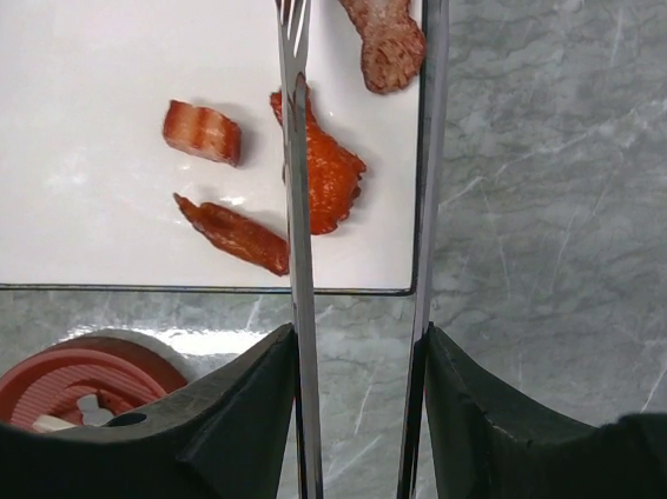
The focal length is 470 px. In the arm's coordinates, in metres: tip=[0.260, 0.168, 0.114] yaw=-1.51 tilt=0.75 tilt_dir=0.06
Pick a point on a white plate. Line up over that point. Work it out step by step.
White plate: at (84, 235)
Spot straight below the gripper: (367, 295)
Offset right in the image ≈ -0.141 m
Offset up in the image ≈ 0.030 m
Image right, in the arm's axes = (cos(yaw), sin(yaw)) = (cos(-1.51), sin(-1.51)) = (0.061, -0.998)
Image up, in the arm's axes = (-sin(yaw), cos(yaw)) = (0.998, 0.061)
Move = offset right × image right + offset up × image up = -0.141 × (0.061, -0.998) + 0.030 × (0.998, 0.061) = (0.021, 0.143) m
Goal = tip + move = (0.260, 0.168) + (0.021, 0.143) = (0.281, 0.311) m
Length of the move = √(0.021² + 0.143²) = 0.145 m
Lined up before the move (within 0.02 m)? 0.145 ≥ 0.02, so no
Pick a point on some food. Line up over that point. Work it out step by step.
Food: at (325, 171)
Spot straight below the gripper: (367, 295)
Offset right in the image ≈ -0.018 m
Offset up in the image ≈ 0.059 m
Image right, in the arm's axes = (cos(yaw), sin(yaw)) = (cos(-1.51), sin(-1.51)) = (0.061, -0.998)
Image up, in the arm's axes = (-sin(yaw), cos(yaw)) = (0.998, 0.061)
Move = offset right × image right + offset up × image up = -0.018 × (0.061, -0.998) + 0.059 × (0.998, 0.061) = (0.058, 0.022) m
Goal = tip + move = (0.260, 0.168) + (0.058, 0.022) = (0.318, 0.190) m
Length of the move = √(0.058² + 0.022²) = 0.062 m
Lined up before the move (within 0.02 m)? 0.062 ≥ 0.02, so no
